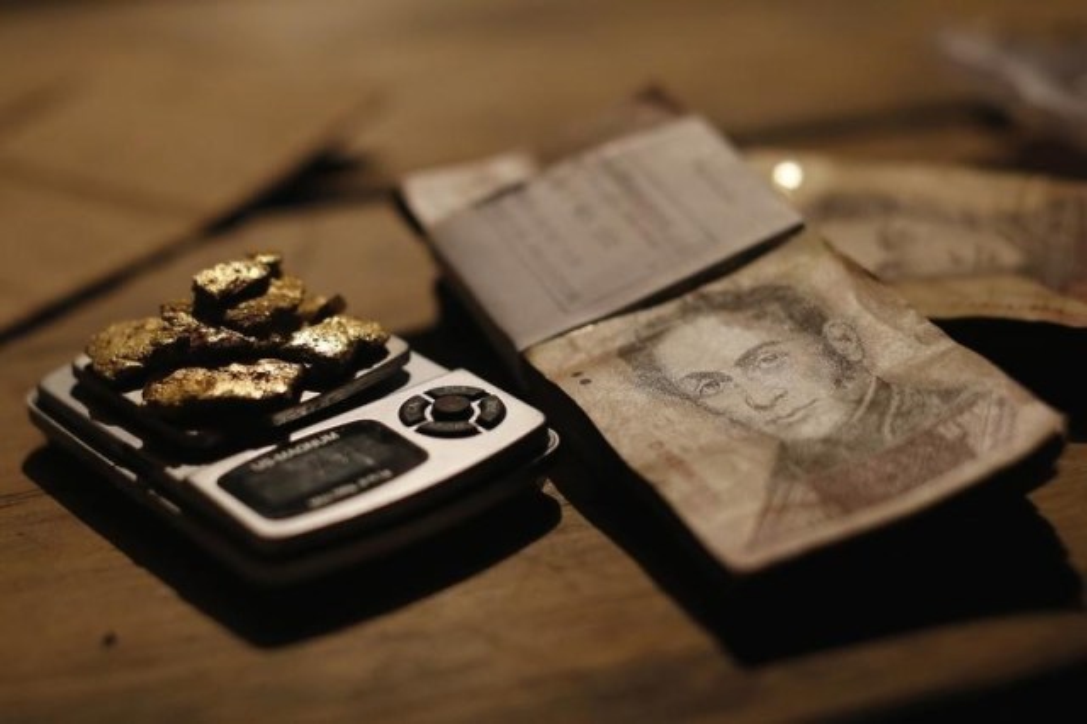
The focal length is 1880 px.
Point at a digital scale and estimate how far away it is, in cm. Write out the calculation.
Position in the image: (313, 464)
Edges: (58, 444), (547, 459)
Span in the image = √((547 − 58)² + (459 − 444)²) = 489 px
Physical span ≈ 8.8 cm
Distance from the camera = focal length × physical span ÷ span in the image = 1880 × 8.8 ÷ 489 = 33.8 cm
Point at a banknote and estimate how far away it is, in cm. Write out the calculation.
Position in the image: (795, 405)
Edges: (525, 354), (1060, 430)
Span in the image = √((1060 − 525)² + (430 − 354)²) = 540 px
Physical span ≈ 9.9 cm
Distance from the camera = focal length × physical span ÷ span in the image = 1880 × 9.9 ÷ 540 = 34.5 cm
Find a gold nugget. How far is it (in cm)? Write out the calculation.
Position in the image: (225, 390)
Edges: (143, 400), (301, 379)
Span in the image = √((301 − 143)² + (400 − 379)²) = 159 px
Physical span ≈ 2.9 cm
Distance from the camera = focal length × physical span ÷ span in the image = 1880 × 2.9 ÷ 159 = 34.3 cm
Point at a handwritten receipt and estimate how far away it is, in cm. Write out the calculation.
Position in the image: (610, 228)
Edges: (457, 276), (763, 181)
Span in the image = √((763 − 457)² + (276 − 181)²) = 320 px
Physical span ≈ 6.9 cm
Distance from the camera = focal length × physical span ÷ span in the image = 1880 × 6.9 ÷ 320 = 40.5 cm
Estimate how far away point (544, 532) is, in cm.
34.7
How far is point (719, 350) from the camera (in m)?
0.368
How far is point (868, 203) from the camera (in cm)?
43.4
